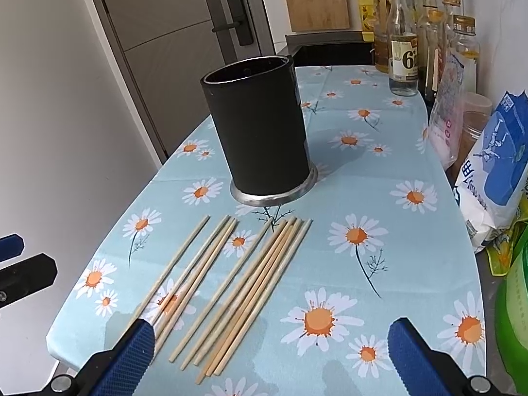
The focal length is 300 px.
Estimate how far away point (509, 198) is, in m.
0.185
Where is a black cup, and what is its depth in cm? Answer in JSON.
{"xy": [252, 97], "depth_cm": 27.6}
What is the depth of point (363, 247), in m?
0.297
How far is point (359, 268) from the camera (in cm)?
28.1
